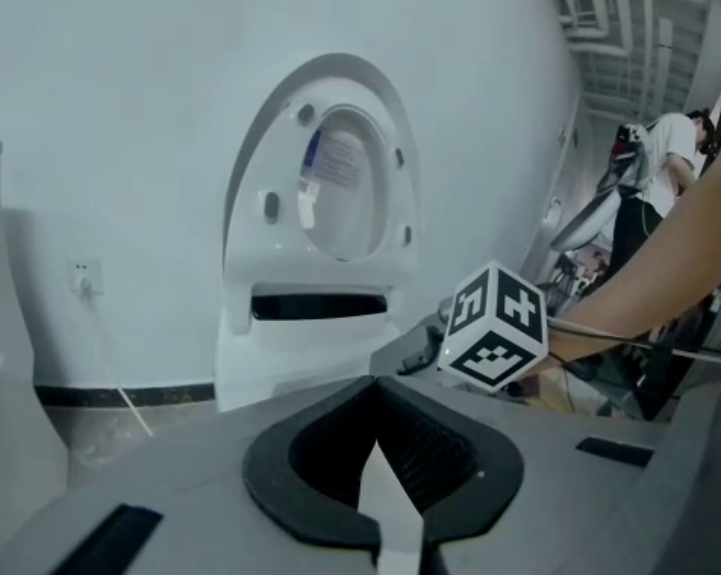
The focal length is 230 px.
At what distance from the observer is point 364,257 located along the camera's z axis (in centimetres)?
43.9

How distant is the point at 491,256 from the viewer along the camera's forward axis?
4.320ft

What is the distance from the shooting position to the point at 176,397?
58.7cm

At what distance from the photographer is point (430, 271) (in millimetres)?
1004

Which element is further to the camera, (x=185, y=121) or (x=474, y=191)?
(x=474, y=191)

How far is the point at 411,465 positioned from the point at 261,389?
340 millimetres

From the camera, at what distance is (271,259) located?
0.332 metres

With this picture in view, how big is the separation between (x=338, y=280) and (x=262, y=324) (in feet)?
0.506

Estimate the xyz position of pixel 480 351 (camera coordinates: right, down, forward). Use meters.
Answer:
(0.091, 0.050, 0.160)

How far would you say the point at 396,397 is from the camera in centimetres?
9.3

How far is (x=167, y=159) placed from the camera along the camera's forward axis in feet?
1.073

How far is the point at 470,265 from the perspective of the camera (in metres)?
1.201

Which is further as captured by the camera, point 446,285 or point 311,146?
point 446,285

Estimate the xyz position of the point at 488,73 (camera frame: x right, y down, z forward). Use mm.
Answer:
(510, -844, 603)

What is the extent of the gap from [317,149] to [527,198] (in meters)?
1.557

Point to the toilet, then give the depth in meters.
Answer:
(320,320), 0.420 meters

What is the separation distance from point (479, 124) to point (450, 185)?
295mm

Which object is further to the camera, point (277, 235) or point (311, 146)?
point (311, 146)
